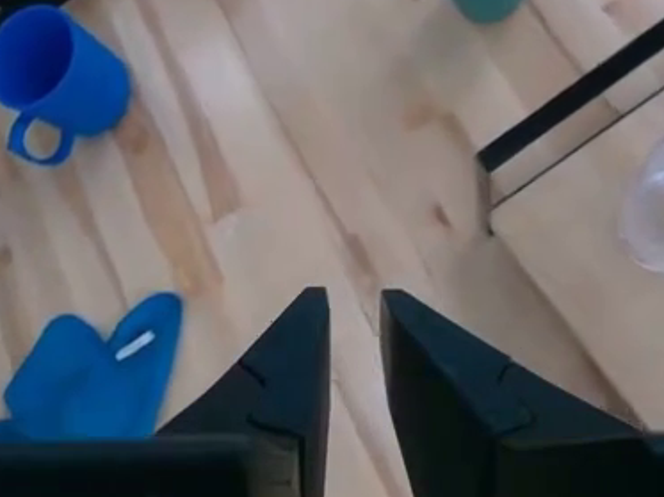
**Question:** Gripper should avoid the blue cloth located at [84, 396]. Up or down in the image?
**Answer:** up

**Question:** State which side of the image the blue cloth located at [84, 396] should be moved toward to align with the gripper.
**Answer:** right

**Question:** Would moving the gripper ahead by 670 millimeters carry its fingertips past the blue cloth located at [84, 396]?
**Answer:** Yep.

